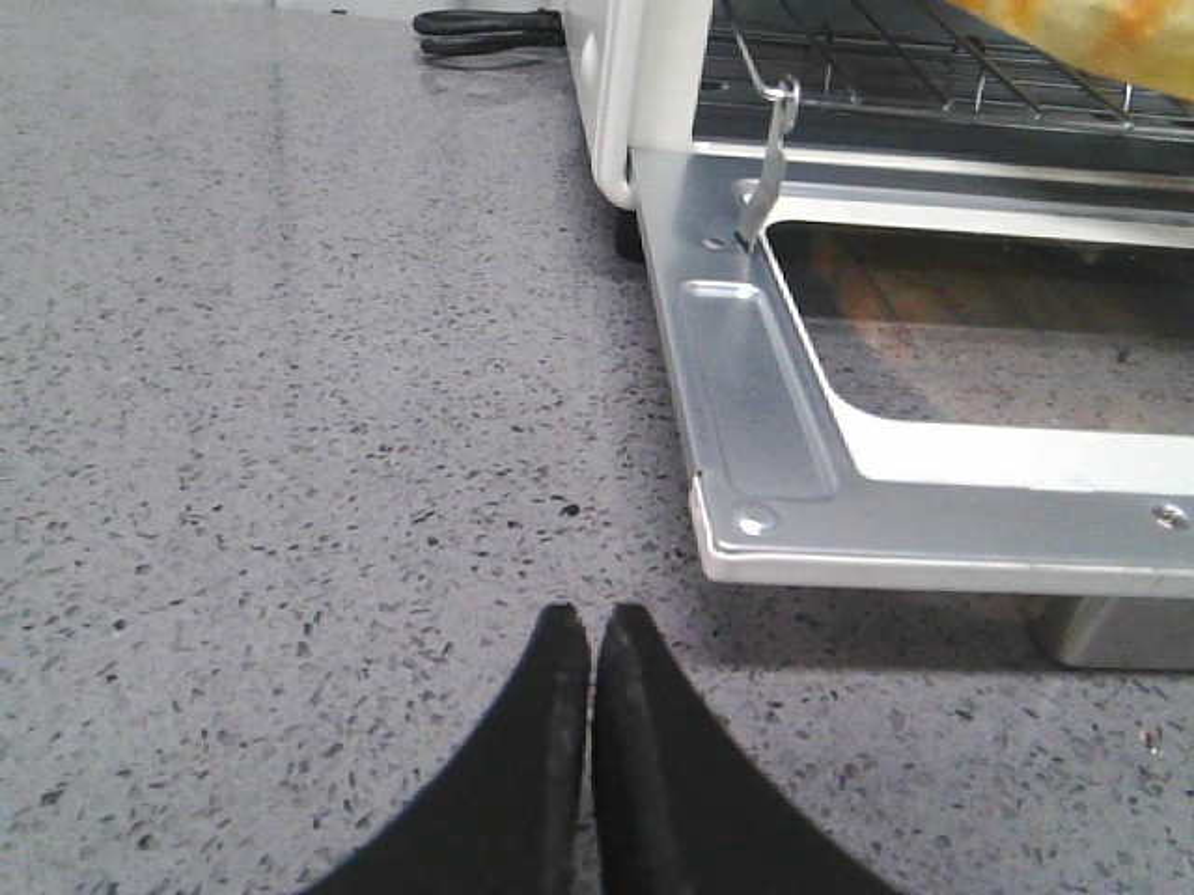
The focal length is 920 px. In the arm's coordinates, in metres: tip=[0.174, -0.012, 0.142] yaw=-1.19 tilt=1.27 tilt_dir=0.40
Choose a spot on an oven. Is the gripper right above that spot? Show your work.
Oven: pixel (918, 228)
Where the gripper would land: (594, 841)
Offset right in the picture ≈ 0.089 m
Offset up in the picture ≈ 0.164 m
Picture right, in the arm's axes = (cos(yaw), sin(yaw)) = (cos(-1.19), sin(-1.19)) = (0.372, -0.928)
Picture up, in the arm's axes = (-sin(yaw), cos(yaw)) = (0.928, 0.372)
Move = offset right · picture right + offset up · picture up = 0.089 · (0.372, -0.928) + 0.164 · (0.928, 0.372) = (0.185, -0.022) m
Target = tip + move = (0.174, -0.012) + (0.185, -0.022) = (0.359, -0.034) m
Length of the move = √(0.185² + (-0.022)²) = 0.186 m
Lined up (within 0.02 m)? 0.186 ≥ 0.02, so no
